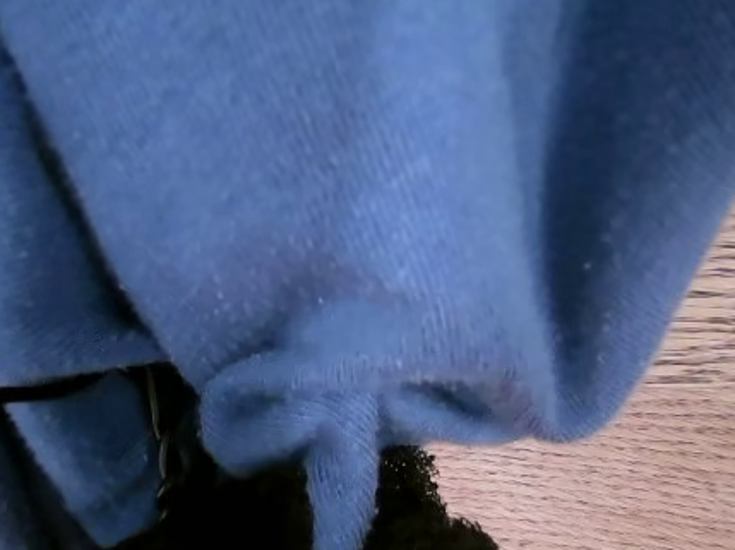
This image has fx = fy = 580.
point 312,499 camera distance: 9 centimeters
distance from camera to point 473,358: 10 centimeters
depth reading for point 650,33: 10 centimeters
farthest of point 369,281 and point 507,480: point 507,480
lens-to-point 348,155 distance: 9 centimeters
point 477,29 depth from viewpoint: 9 centimeters
point-to-point distance point 369,281–point 477,29: 4 centimeters
